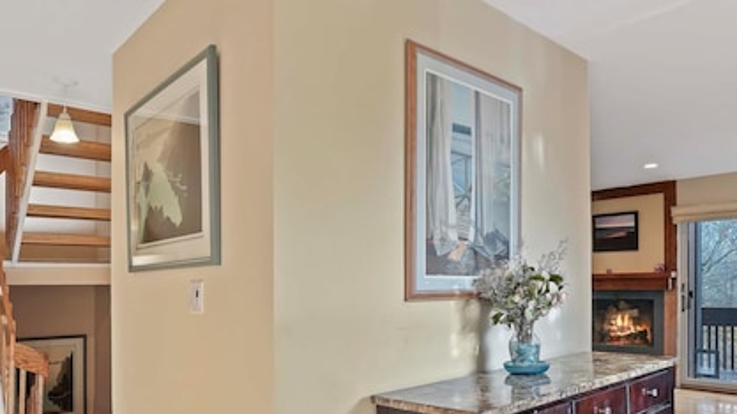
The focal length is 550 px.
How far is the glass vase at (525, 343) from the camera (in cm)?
212.7
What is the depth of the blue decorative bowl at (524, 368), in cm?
211.4
